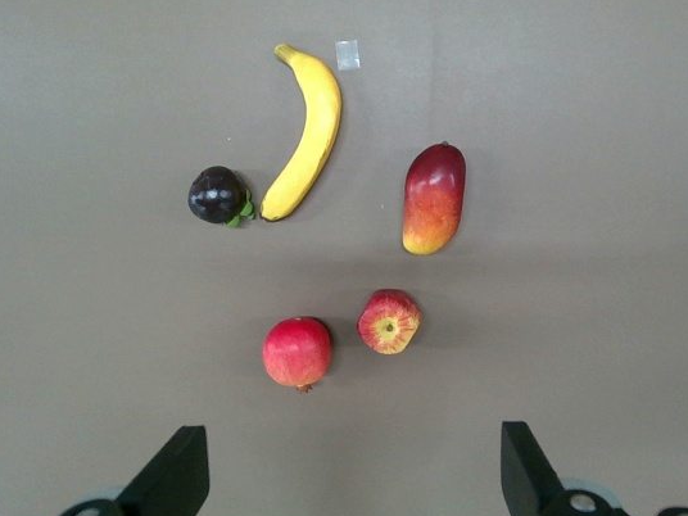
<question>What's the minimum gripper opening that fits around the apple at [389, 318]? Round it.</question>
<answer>6 cm</answer>
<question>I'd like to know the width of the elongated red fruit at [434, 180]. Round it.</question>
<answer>6 cm</answer>
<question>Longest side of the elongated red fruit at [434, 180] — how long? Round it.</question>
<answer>12 cm</answer>
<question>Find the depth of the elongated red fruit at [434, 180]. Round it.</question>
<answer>51 cm</answer>
